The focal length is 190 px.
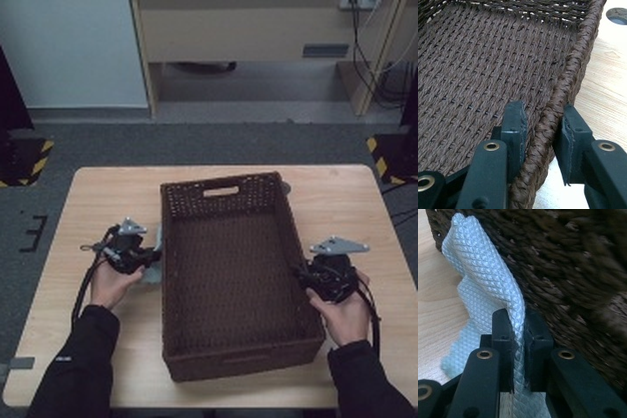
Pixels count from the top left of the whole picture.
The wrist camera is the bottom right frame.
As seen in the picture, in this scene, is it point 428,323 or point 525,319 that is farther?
point 428,323

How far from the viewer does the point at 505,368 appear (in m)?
0.079

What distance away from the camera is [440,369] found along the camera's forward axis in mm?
122

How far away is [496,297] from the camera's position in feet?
0.336

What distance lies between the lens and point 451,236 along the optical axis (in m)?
0.104

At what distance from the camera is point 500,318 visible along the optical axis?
9.4 centimetres

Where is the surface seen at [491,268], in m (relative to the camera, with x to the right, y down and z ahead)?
(-0.016, -0.023, 0.098)

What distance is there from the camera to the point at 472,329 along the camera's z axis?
0.132 meters

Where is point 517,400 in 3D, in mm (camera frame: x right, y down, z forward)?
(-2, 39, 86)

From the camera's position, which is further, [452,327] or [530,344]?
[452,327]

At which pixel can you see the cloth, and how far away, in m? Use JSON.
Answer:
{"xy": [481, 306], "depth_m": 0.123}

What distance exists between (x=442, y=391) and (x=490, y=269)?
6.3cm

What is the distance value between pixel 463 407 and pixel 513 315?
55 mm

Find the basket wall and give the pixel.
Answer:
(580,274)

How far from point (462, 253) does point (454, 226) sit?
0.015 metres

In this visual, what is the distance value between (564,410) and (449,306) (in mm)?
116

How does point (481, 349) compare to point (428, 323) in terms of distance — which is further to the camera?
point (428, 323)

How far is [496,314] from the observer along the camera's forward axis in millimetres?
98

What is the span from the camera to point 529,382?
0.276 feet
